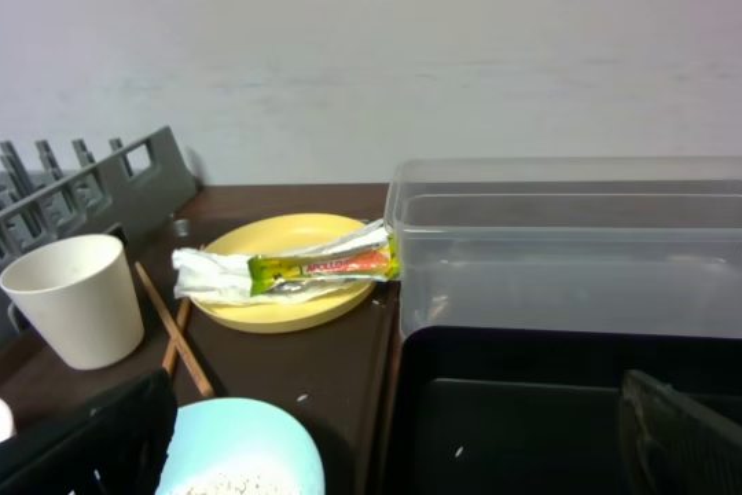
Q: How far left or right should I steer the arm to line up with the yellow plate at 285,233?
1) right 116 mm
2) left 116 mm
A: 2
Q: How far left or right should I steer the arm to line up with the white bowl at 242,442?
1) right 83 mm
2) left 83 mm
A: 2
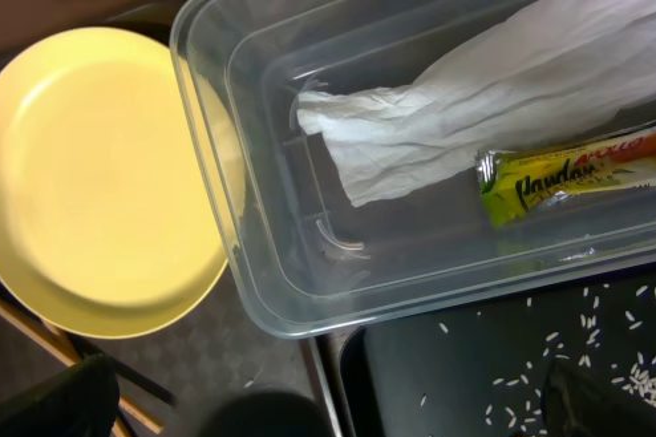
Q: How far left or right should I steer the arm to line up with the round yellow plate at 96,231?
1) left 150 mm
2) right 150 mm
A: 1
